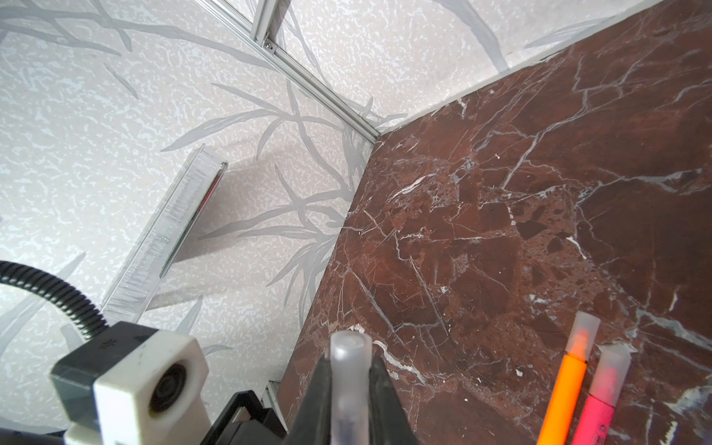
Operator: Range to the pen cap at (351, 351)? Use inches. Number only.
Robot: 3
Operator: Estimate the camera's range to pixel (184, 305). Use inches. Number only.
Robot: 23
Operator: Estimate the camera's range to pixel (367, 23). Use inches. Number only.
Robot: 20
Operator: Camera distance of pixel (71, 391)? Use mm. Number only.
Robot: 99
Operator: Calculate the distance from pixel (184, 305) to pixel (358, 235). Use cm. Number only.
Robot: 43
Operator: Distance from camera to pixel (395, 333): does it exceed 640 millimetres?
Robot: no
